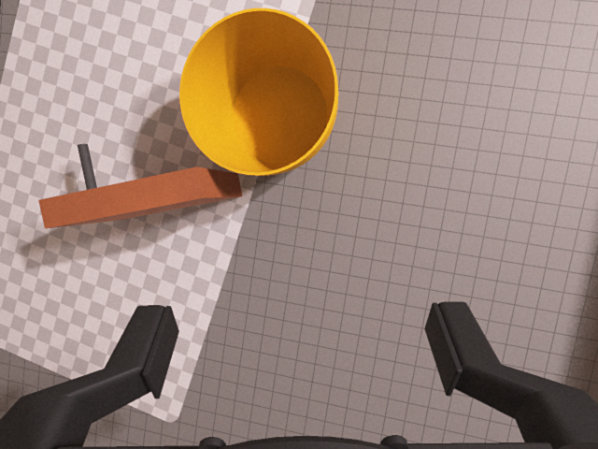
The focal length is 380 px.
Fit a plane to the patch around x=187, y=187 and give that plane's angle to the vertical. About 90°
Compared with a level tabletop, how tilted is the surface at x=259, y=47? About 80°
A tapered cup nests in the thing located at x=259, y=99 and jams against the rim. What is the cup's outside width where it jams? About 13 centimetres
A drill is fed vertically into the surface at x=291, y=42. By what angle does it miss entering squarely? About 82°
